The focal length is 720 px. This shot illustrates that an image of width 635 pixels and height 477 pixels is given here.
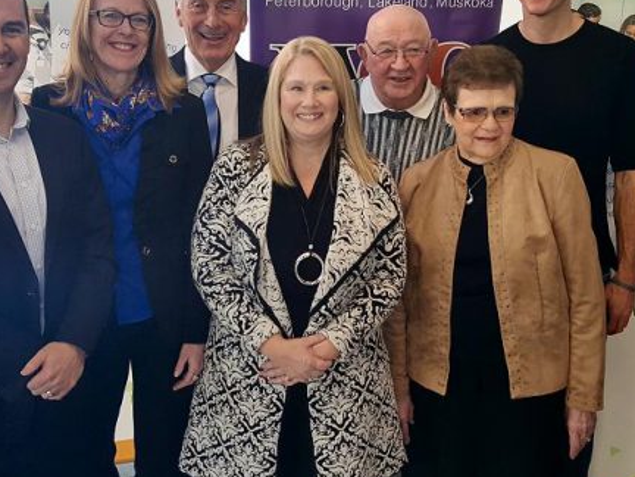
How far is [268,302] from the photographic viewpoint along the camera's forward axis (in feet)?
5.87

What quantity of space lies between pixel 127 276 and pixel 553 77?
1353 mm

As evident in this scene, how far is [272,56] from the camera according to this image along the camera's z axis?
2597 millimetres

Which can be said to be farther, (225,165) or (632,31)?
(632,31)

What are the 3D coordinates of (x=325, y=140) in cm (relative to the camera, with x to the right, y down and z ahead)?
(2, -25, 185)

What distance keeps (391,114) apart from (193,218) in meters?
0.71

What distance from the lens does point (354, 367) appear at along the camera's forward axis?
72.1 inches

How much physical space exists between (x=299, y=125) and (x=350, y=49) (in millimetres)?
890

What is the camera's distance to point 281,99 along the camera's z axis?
5.90 feet

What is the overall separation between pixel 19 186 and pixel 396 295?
950 millimetres

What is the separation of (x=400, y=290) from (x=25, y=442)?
40.4 inches

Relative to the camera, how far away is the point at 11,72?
1710mm

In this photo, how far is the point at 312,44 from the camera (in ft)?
5.79

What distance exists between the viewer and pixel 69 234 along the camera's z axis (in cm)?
182

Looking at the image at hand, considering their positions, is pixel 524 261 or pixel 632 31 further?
pixel 632 31

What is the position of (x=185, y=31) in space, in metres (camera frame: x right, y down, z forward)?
(-0.42, -0.66, 2.27)

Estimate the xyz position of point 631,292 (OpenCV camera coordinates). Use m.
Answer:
(1.00, 0.17, 2.26)

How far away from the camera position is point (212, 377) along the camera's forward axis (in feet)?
6.30

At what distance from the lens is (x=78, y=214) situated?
1837 mm

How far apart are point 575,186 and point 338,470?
0.93m
